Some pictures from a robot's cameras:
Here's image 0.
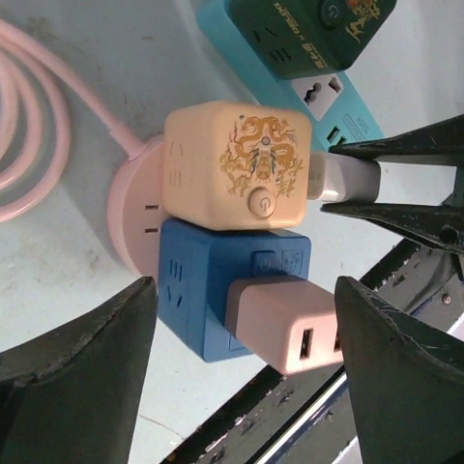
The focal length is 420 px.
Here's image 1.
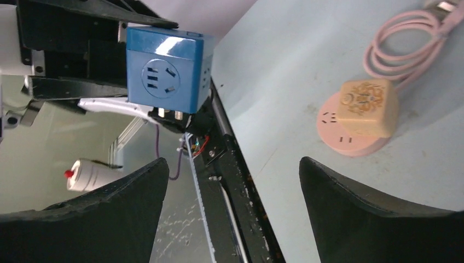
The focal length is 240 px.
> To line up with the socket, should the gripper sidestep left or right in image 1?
right
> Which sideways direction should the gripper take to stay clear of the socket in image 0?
left
